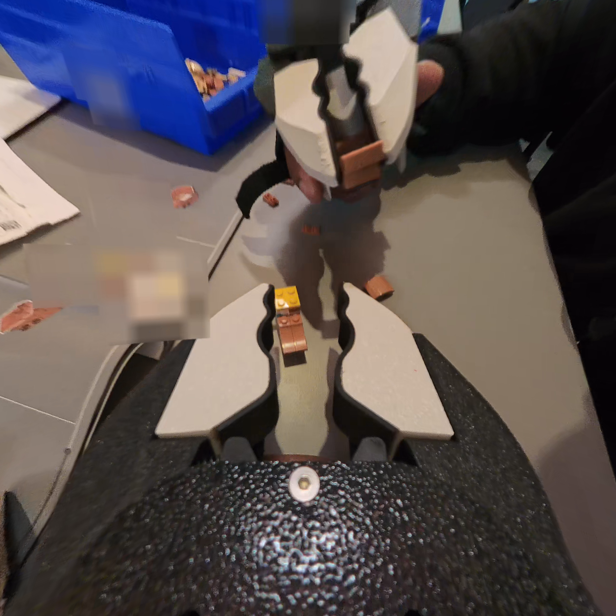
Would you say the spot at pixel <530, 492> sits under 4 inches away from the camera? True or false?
true
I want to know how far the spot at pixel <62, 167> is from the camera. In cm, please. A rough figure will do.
26 centimetres
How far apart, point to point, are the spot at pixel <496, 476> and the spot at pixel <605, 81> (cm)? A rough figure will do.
37 centimetres
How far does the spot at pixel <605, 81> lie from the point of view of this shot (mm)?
232 millimetres
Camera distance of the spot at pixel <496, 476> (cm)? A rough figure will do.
5 centimetres
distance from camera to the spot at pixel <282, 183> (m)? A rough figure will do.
0.27 metres
